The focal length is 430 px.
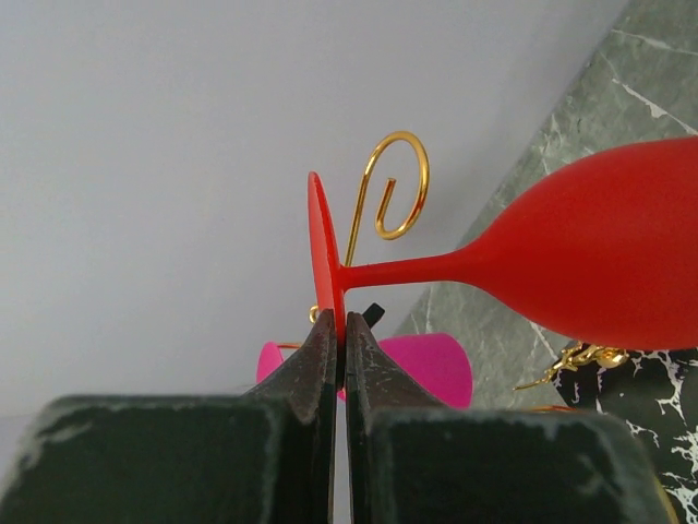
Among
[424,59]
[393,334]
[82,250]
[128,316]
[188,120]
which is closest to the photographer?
[188,120]

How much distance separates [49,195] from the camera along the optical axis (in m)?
0.34

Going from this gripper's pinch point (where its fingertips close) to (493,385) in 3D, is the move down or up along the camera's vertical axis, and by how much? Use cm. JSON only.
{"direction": "down", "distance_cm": 12.4}

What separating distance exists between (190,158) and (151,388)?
0.36 m

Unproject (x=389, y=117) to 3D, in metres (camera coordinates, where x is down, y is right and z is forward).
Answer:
(-0.135, 0.039, 0.392)

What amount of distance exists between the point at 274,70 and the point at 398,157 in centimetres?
15.6

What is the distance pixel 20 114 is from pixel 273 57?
7.07 inches

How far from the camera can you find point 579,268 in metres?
0.14

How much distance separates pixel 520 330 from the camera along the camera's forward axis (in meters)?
0.47

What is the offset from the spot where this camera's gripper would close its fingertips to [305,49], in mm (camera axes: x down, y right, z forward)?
(-182, -33, 173)

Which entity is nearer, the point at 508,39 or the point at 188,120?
the point at 188,120

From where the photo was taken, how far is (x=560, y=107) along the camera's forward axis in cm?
43.3

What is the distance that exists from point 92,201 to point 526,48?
402mm

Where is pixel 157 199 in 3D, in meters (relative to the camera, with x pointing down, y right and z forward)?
(-0.057, -0.167, 0.373)

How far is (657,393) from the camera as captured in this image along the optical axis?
0.33 metres

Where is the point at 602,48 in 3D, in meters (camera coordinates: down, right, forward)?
(-0.202, 0.238, 0.395)

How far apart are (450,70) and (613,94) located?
152mm

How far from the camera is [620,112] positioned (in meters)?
0.38

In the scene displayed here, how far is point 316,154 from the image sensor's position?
0.40 m

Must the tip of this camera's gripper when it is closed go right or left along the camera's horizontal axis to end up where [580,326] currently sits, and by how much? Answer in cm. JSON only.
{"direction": "right", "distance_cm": 8.0}

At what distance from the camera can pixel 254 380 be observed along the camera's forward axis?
0.282 ft

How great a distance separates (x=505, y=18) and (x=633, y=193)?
29.2 centimetres

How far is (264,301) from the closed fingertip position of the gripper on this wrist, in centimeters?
39.0

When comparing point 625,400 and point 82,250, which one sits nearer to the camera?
point 625,400

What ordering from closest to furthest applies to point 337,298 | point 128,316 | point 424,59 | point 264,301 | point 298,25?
point 337,298
point 298,25
point 424,59
point 128,316
point 264,301

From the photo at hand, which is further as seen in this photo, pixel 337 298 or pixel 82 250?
pixel 82 250

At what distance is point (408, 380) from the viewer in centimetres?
8.7
